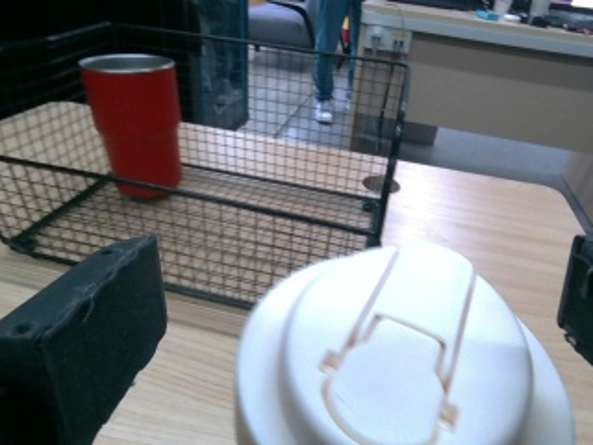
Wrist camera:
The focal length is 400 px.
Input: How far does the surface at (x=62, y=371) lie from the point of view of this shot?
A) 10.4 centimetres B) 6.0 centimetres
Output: B
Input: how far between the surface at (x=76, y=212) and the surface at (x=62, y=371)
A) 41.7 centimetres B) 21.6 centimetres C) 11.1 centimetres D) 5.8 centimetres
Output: A
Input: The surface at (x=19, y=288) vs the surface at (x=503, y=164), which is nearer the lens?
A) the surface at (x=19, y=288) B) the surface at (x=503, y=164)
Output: A
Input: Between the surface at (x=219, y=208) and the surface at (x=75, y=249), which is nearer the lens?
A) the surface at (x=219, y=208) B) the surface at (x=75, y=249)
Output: B
